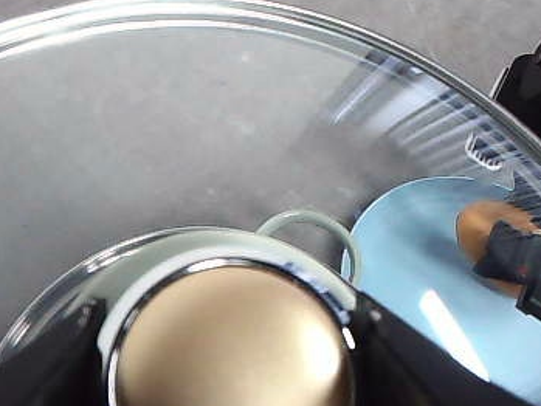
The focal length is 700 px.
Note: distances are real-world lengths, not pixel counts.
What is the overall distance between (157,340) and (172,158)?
0.46 meters

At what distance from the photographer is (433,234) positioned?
0.57 m

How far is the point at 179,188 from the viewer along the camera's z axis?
0.56 meters

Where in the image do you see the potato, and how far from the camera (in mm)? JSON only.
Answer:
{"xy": [481, 227], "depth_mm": 523}

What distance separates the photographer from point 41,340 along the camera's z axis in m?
0.11

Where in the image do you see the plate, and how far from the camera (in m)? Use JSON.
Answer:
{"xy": [427, 270], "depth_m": 0.559}

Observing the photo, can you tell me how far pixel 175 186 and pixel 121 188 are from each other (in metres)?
0.04

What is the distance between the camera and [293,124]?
56.4cm

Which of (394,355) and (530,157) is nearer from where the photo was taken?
(394,355)

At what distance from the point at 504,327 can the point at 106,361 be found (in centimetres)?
46.9

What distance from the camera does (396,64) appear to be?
0.21 meters

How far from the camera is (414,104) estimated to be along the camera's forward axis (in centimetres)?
22.1

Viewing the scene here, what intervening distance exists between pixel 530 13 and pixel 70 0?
0.47 meters

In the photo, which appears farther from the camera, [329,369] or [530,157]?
[530,157]

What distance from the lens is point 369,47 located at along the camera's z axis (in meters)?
0.21

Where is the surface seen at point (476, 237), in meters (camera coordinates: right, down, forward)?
(0.149, 0.025, 0.523)

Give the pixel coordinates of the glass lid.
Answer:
[33, 160]

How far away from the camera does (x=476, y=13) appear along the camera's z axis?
2.356ft

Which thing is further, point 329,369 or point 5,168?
point 5,168

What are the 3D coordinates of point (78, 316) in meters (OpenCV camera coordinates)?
(-0.033, 0.019, 0.118)
